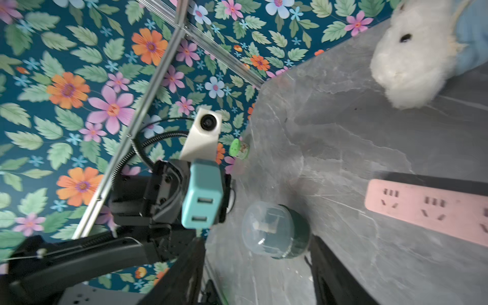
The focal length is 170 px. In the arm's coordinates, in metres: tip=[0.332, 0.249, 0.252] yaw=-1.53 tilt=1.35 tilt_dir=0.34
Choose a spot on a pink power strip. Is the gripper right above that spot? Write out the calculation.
Pink power strip: at (453, 213)
Where the gripper would land: (413, 283)
Offset right in the picture: about 0.071 m
Offset up in the picture: about 0.047 m
Picture right, in the arm's axes = (cos(yaw), sin(yaw)) = (cos(-1.53), sin(-1.53)) = (0.041, -0.999)
Picture up, in the arm's axes = (-sin(yaw), cos(yaw)) = (0.999, 0.041)
Move = offset right * picture right + offset up * picture up = 0.071 * (0.041, -0.999) + 0.047 * (0.999, 0.041) = (0.050, -0.069) m
Target = tip + move = (0.332, 0.249) + (0.050, -0.069) = (0.382, 0.180) m
Distance to move = sqrt(0.050^2 + (-0.069)^2) = 0.085 m
Lined up (within 0.02 m)? 0.085 >= 0.02, so no
